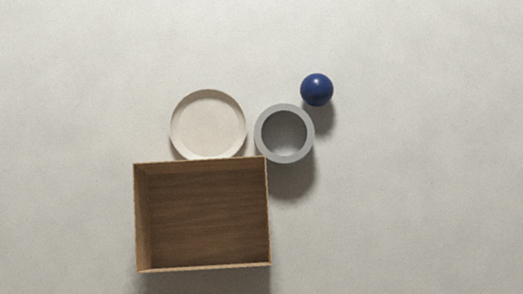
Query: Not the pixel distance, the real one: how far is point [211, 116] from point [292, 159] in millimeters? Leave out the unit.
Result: 164
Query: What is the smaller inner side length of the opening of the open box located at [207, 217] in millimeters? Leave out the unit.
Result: 157
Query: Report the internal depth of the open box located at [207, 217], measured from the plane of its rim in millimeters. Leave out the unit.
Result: 147
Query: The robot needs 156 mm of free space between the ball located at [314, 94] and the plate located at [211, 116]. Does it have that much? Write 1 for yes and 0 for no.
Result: 0
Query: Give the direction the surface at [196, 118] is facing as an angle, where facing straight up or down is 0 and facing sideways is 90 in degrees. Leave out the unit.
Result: 0
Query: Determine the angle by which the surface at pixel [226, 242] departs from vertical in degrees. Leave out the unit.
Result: 90
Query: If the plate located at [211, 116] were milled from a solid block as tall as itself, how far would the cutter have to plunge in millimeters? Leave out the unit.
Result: 13
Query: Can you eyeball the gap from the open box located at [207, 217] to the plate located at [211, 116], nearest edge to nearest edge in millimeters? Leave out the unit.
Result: 7
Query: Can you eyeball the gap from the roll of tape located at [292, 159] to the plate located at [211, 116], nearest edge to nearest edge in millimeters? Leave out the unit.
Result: 12
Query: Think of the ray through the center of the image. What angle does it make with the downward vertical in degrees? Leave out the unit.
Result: 8
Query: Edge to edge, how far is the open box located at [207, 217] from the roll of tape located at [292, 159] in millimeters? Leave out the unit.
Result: 10
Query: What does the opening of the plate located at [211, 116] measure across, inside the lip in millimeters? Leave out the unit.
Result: 127
